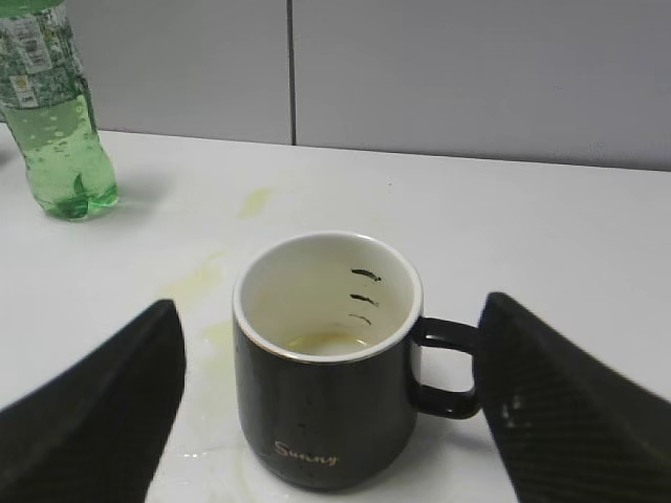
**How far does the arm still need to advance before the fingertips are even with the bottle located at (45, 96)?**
24.8 cm.

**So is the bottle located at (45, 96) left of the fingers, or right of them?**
Left.

